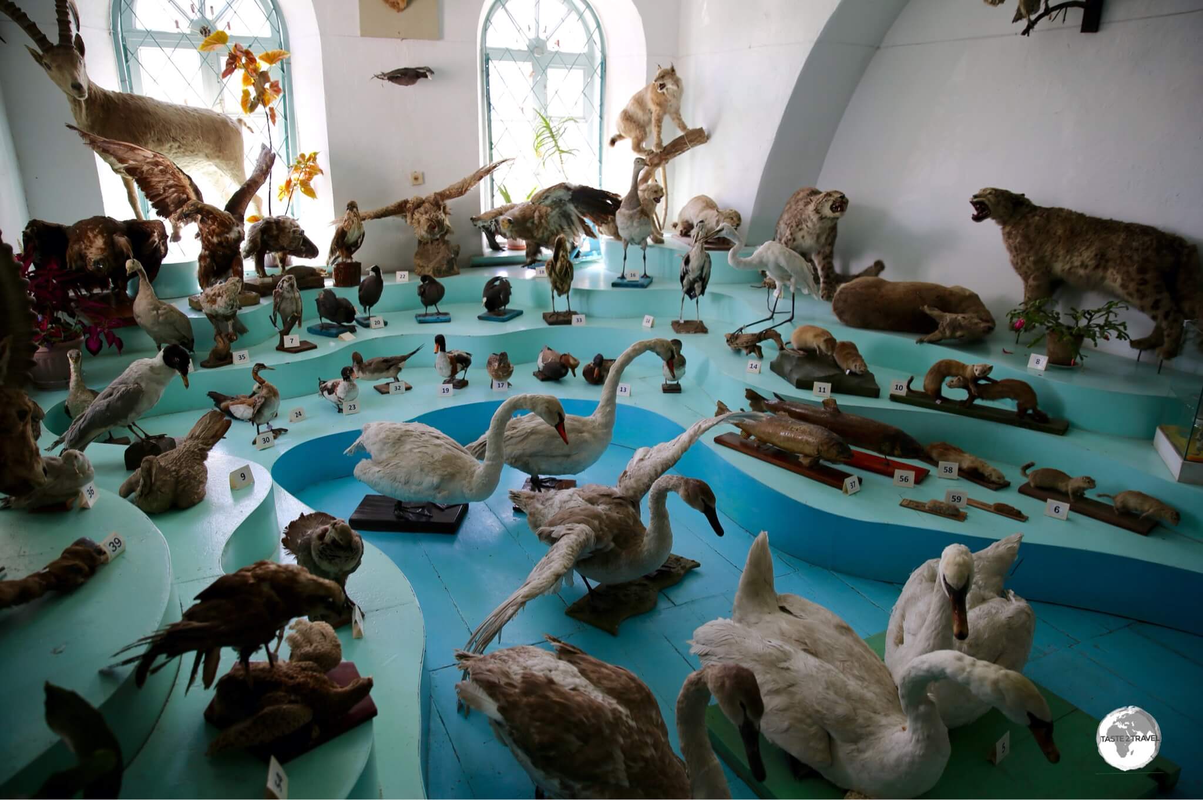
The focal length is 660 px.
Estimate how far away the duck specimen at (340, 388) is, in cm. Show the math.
Edge pixels: (318, 392), (353, 373)
True size ≈ 26.8 cm
Size in the image = sqrt((353 - 318)^2 + (392 - 373)^2) = 40 px
Depth = focal length * true size / size in the image = 660 * 26.8 / 40 = 442.2 cm
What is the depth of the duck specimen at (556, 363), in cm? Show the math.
Edge pixels: (537, 363), (579, 363)
True size ≈ 32.6 cm
Size in the image = 579 - 537 = 42 px
Depth = focal length * true size / size in the image = 660 * 32.6 / 42 = 512.3 cm
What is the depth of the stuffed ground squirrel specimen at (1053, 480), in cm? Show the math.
Edge pixels: (1020, 468), (1095, 487)
True size ≈ 39.9 cm
Size in the image = sqrt((1095 - 1020)^2 + (487 - 468)^2) = 77 px
Depth = focal length * true size / size in the image = 660 * 39.9 / 77 = 342.0 cm
